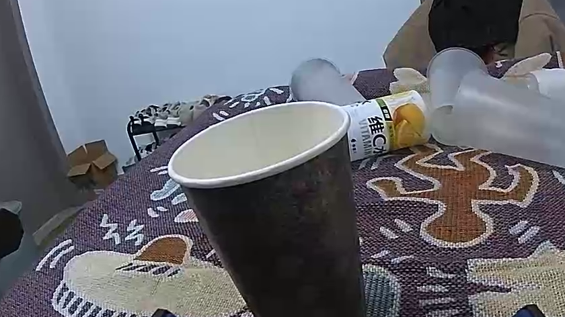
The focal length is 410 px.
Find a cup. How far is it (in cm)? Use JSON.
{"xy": [283, 228], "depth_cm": 17.0}
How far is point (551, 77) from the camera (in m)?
0.437
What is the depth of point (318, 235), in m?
0.180
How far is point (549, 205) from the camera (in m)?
0.318
